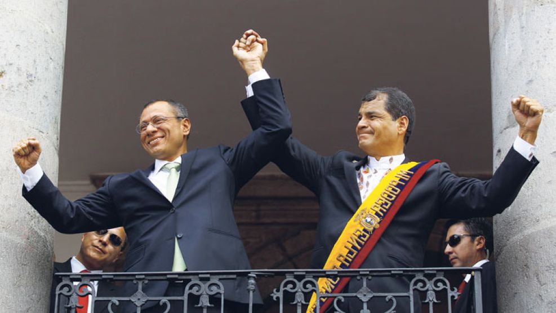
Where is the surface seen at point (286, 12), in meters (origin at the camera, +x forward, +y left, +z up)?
(19.47, -0.06, 1.01)

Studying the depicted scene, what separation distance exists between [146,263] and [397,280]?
1249 millimetres

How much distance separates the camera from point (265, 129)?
1402cm

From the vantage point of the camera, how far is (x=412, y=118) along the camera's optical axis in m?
14.5

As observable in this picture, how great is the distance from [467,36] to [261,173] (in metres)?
3.55

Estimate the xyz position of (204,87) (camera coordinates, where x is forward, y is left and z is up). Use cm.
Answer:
(2109, 56, 52)

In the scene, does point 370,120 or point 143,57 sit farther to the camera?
point 143,57

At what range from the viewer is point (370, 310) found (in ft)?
43.2

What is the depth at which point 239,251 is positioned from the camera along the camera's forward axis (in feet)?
45.3

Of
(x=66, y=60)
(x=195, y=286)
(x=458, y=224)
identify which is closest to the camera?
(x=195, y=286)

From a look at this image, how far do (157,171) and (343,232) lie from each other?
1.32m

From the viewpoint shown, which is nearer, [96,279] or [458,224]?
[96,279]

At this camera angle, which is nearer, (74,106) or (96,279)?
(96,279)

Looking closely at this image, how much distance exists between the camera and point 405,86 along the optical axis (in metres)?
20.9

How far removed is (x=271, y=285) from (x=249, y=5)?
3.36m

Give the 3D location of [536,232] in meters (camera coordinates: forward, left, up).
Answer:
(13.18, -1.23, -0.36)

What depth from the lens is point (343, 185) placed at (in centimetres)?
1405

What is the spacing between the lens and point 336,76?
68.0 feet

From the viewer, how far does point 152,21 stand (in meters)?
19.6

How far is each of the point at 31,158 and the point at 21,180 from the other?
376mm

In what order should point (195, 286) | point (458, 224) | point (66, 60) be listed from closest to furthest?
point (195, 286), point (458, 224), point (66, 60)

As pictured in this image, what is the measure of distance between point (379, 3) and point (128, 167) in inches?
172

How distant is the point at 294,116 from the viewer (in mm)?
21687
